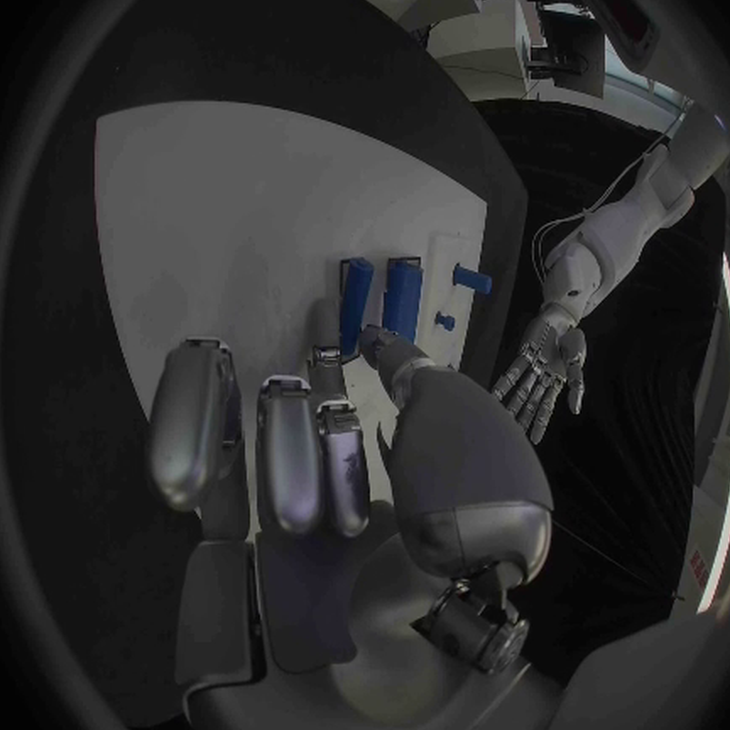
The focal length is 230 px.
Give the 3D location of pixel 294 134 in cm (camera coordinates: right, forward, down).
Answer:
(-3.7, 9.3, -9.7)

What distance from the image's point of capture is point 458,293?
27.8cm

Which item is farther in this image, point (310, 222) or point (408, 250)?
point (408, 250)

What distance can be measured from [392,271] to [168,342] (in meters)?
0.134

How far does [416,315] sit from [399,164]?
9.6 cm

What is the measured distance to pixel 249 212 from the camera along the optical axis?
0.305ft

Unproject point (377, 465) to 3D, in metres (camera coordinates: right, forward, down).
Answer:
(0.015, 0.259, 0.096)

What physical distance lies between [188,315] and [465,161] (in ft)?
0.960

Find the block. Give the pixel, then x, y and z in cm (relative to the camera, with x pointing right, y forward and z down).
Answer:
(403, 296), at (2.6, 15.0, -3.7)

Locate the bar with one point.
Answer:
[355, 284]

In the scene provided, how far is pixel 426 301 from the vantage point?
223 millimetres

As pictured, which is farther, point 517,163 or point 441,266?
point 517,163

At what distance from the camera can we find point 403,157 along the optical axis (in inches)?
5.83

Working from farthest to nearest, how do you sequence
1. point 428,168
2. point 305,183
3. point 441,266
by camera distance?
point 441,266 → point 428,168 → point 305,183

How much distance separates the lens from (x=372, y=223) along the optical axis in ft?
0.487

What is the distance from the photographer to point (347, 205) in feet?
0.427

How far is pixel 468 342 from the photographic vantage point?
37.8 cm

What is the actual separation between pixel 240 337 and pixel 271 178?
6.7 centimetres

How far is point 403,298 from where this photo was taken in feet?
0.495
